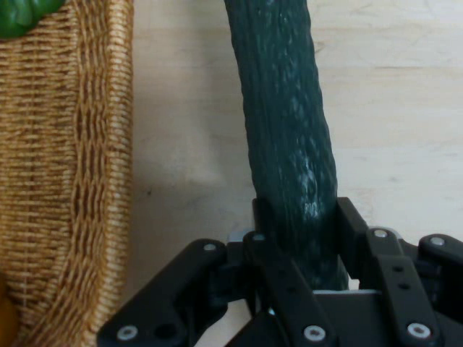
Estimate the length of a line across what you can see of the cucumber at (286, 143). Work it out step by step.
Real size ≈ 3.5 cm
Edge pixels: (249, 150), (329, 137)
Apparent size = √((329 - 249)² + (150 - 137)²) = 81 px
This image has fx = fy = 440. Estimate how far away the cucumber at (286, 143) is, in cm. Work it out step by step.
Distance = focal length × real size / apparent size = 440 × 3.5 / 81 = 19.0 cm
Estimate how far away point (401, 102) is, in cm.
26.6
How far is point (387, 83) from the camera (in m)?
0.27
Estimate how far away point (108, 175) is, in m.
0.18
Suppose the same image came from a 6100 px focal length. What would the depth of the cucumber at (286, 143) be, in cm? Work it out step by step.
Distance = focal length × real size / apparent size = 6100 × 3.5 / 81 = 263.6 cm
